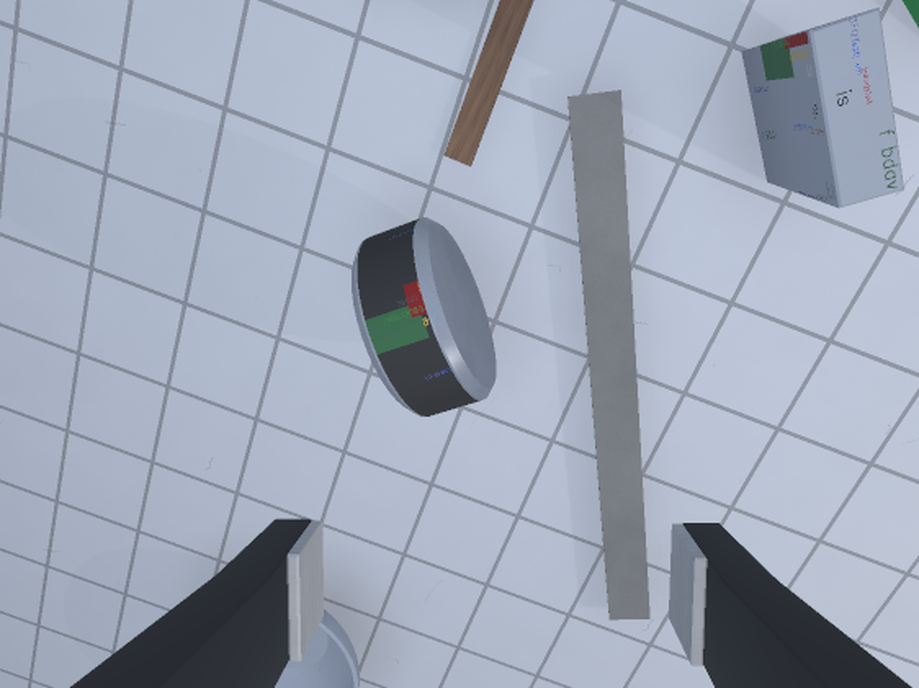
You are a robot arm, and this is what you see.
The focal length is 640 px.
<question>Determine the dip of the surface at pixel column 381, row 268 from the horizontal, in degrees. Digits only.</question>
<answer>49</answer>
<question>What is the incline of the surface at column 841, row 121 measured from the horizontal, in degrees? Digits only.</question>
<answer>0</answer>
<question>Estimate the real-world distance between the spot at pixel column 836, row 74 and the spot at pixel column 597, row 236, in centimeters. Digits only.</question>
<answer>12</answer>
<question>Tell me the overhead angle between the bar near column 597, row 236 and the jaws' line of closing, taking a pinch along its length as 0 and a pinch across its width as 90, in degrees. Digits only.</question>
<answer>83</answer>
